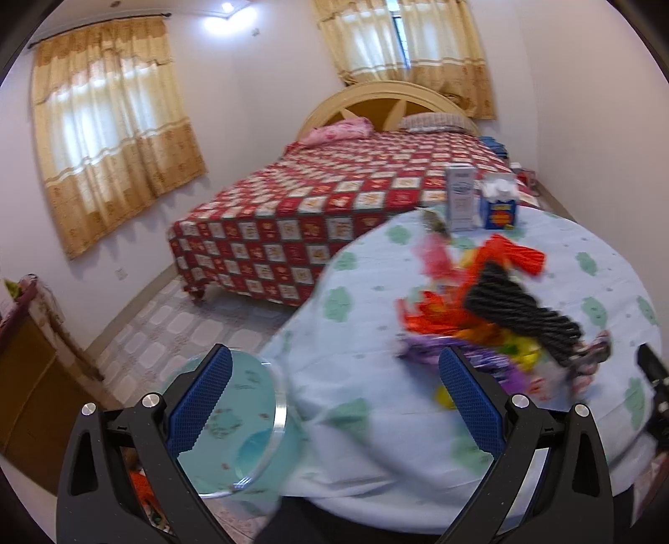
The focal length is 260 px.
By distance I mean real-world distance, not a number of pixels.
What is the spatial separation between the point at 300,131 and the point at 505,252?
2.766m

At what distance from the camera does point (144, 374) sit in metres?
1.100

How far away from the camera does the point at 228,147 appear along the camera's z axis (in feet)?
7.789

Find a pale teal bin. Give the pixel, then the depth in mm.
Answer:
[234,426], 401 mm

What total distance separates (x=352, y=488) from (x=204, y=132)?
2.818m

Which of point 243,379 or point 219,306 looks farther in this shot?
point 219,306

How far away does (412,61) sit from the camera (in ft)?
5.725

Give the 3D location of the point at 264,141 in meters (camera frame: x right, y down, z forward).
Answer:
(-0.860, -1.635, 2.768)

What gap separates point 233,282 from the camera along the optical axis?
1.216 metres

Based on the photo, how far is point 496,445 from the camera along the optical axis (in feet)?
0.185

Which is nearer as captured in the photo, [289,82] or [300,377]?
[300,377]

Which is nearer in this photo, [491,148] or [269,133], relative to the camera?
[491,148]

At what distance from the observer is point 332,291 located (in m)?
0.387

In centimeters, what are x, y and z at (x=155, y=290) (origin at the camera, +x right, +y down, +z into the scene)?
(-153.9, 12.9, 182.5)

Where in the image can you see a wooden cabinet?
(25,376)

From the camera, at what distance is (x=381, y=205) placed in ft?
2.255

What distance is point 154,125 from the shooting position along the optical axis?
1.526m

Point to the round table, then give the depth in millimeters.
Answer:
[356, 376], 254 millimeters

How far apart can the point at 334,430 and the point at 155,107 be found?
2568mm

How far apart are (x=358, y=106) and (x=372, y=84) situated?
0.276 m
